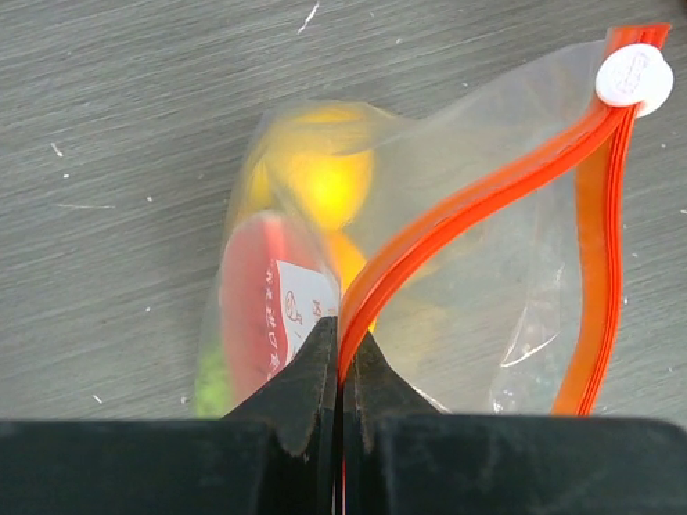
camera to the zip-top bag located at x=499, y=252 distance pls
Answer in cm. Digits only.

37.1

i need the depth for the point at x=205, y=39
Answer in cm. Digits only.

35.9

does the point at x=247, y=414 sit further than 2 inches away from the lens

Yes.

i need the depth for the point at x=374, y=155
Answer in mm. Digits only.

365

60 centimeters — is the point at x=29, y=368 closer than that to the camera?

Yes.

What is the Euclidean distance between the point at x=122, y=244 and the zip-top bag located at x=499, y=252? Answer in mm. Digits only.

253

